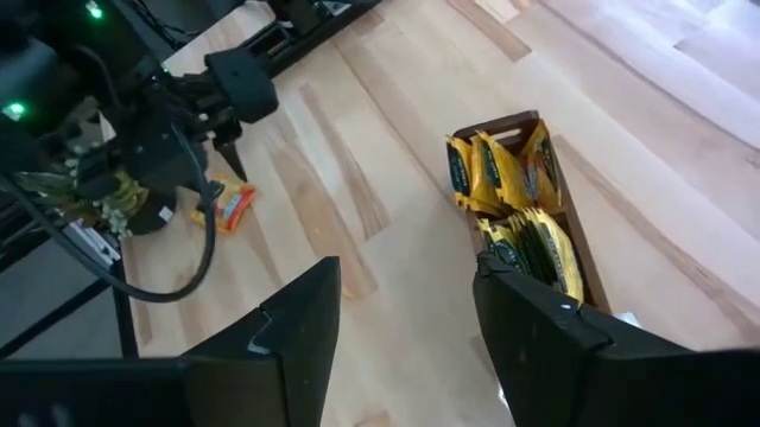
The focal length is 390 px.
wrist-cam end effector alignment to the brown wooden box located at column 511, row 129 = Right: 96 mm / up: 7 mm
the brown wooden box offset from the gripper tips along pointing direction = 219 mm
